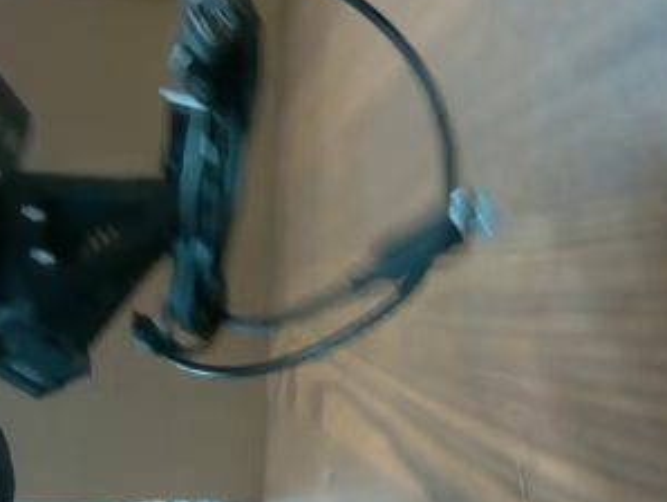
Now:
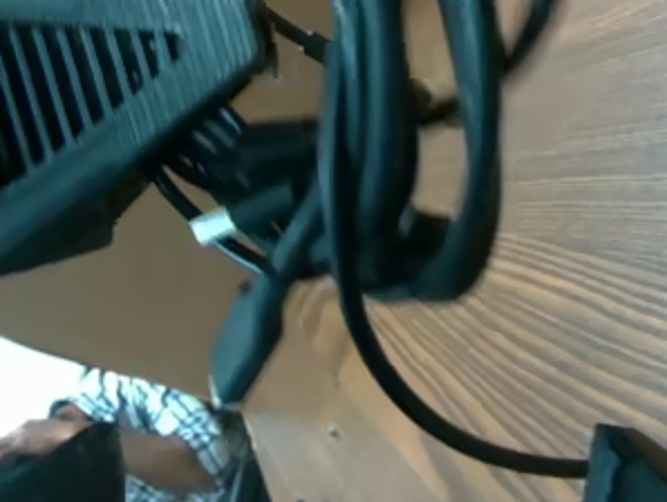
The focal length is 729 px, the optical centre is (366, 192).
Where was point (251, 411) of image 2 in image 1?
[269, 497]
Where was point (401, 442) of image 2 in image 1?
[378, 457]
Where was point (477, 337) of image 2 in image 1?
[406, 336]
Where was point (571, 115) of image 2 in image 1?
[420, 120]
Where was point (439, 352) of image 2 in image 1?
[384, 364]
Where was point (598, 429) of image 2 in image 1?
on the gripper
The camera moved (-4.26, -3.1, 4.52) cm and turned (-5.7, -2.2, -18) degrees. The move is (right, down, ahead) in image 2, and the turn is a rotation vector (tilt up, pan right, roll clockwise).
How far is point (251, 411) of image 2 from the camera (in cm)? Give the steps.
In image 1: (269, 497)
Lens distortion: small
Corrected for the turn = (269, 497) rotated by (5.7, 2.2, 18) degrees = (225, 376)
Disparity in y = 376 - 411 = -35 px
Pixels from centre = 376 - 192 = 184 px
Depth = (focal length * move down - pixels from centre * move ahead) / disparity = (729 * (-3.1) - 184 * 4.52) / (-35) = (-2259.9 - 831.68) / (-35) = -3091.58 / (-35) = 88.3 cm
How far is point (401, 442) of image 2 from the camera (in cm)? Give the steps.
In image 1: (378, 457)
Lens distortion: small
Corrected for the turn = (378, 457) rotated by (5.7, 2.2, 18) degrees = (336, 374)
Disparity in y = 374 - 442 = -68 px
Pixels from centre = 374 - 192 = 182 px
Depth = (focal length * move down - pixels from centre * move ahead) / disparity = (729 * (-3.1) - 182 * 4.52) / (-68) = (-2259.9 - 822.64) / (-68) = -3082.54 / (-68) = 45.3 cm
